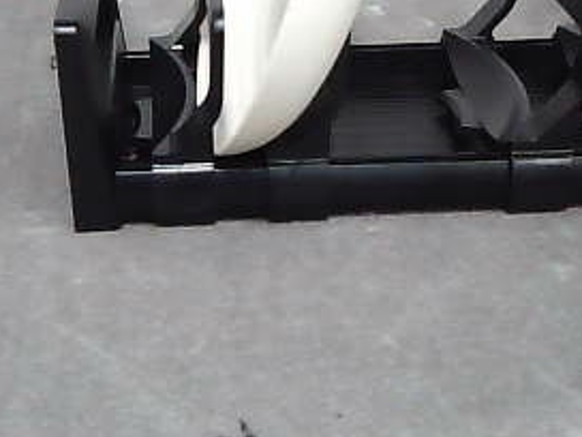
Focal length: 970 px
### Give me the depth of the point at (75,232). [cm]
34.9 cm

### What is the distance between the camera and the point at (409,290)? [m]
0.328 m

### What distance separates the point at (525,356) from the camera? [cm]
30.2 cm

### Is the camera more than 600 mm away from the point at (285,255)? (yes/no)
no

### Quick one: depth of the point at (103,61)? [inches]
13.2 in

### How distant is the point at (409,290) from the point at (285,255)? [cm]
4.5 cm

